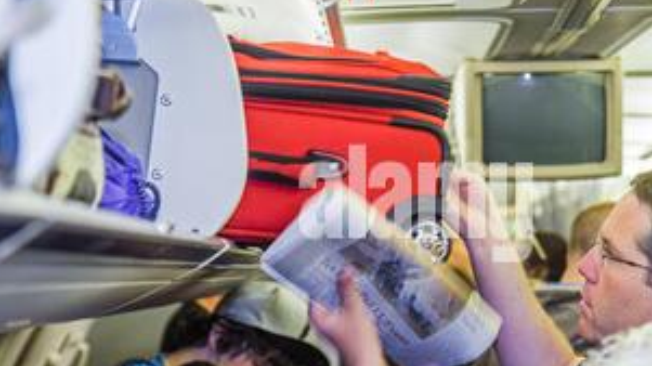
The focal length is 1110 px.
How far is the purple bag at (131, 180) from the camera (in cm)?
153.5
